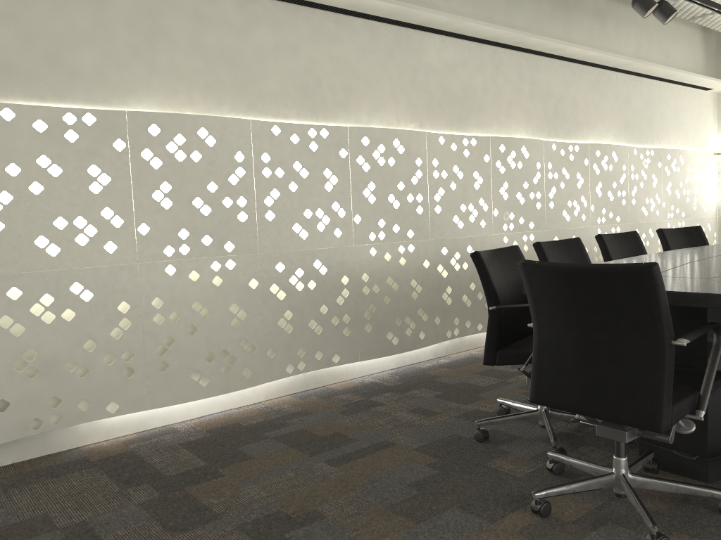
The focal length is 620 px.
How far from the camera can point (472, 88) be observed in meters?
4.10

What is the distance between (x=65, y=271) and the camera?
250 centimetres

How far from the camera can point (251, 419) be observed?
290cm

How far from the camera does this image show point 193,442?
8.59 ft

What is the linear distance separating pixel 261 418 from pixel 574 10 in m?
3.91

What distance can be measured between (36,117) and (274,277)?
1249 mm

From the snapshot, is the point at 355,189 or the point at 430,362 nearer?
the point at 355,189

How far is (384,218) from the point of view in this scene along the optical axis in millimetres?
3594

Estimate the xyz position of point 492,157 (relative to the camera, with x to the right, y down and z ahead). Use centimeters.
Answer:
(88, -75, 415)

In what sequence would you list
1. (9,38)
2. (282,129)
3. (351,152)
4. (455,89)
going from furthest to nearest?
(455,89)
(351,152)
(282,129)
(9,38)

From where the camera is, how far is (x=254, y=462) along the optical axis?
7.77 ft

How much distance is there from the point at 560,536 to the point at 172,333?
6.00ft

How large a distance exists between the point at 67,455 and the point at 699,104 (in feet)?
20.7

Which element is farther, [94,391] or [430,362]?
[430,362]

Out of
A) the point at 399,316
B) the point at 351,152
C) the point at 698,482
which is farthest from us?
the point at 399,316

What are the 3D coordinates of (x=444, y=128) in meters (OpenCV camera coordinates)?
(0.53, -0.90, 3.95)

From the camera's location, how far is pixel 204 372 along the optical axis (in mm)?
2898

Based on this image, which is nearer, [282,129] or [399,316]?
[282,129]

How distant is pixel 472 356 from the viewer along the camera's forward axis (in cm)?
395

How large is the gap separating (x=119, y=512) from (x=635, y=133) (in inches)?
200

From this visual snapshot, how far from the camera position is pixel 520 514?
186cm

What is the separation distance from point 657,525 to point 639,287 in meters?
0.62

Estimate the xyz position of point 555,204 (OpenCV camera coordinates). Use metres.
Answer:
(1.44, -0.48, 4.61)
